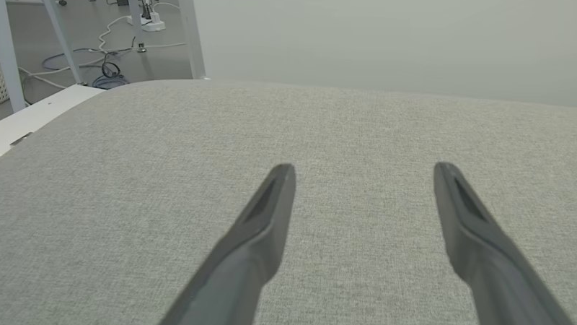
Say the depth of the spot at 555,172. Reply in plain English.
Approximately 11.1 inches.
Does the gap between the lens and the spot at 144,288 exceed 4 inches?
yes
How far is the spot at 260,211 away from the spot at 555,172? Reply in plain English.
approx 12.2 inches
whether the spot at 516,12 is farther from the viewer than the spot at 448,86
no
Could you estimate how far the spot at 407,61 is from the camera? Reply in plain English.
I'd estimate 25.2 inches.
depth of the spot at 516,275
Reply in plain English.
It's roughly 2.5 inches from the lens.
